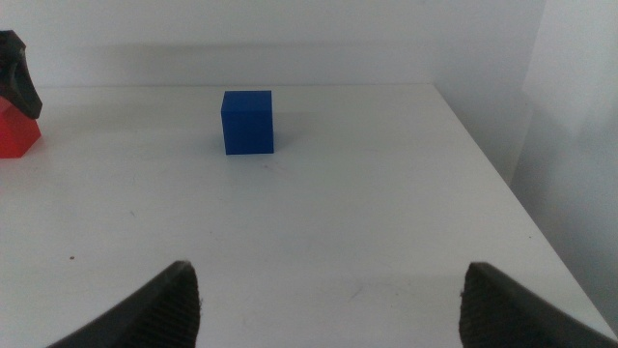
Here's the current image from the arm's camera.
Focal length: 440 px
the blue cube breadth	0.05 m
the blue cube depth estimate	0.45 m
